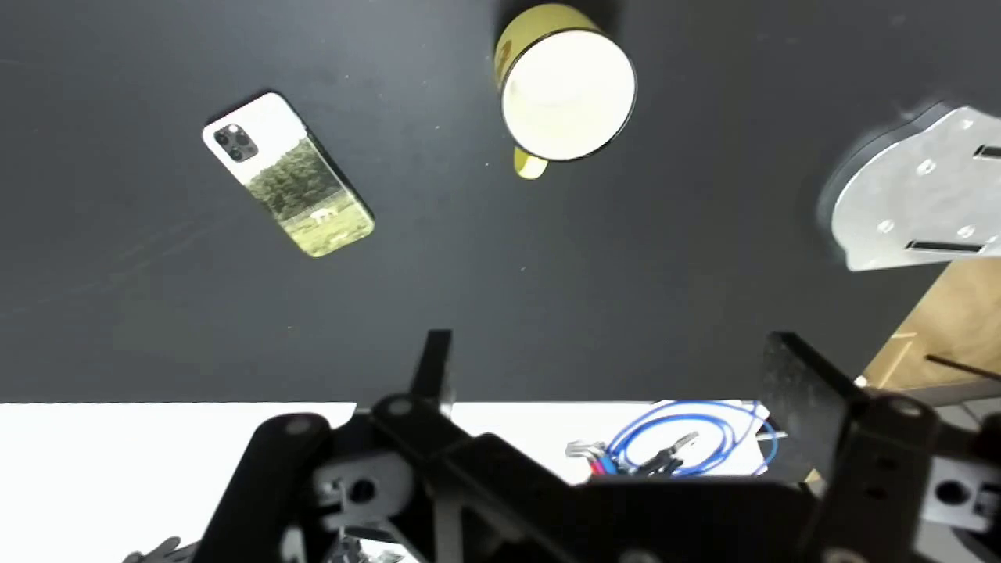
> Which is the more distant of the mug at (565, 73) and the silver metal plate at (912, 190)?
It's the silver metal plate.
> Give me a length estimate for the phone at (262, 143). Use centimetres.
My estimate is 14.6 centimetres.
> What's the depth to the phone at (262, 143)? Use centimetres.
47.3 centimetres from the camera.
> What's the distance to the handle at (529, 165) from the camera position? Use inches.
That's 17.5 inches.
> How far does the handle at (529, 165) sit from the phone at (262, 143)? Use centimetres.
Close to 22.2 centimetres.
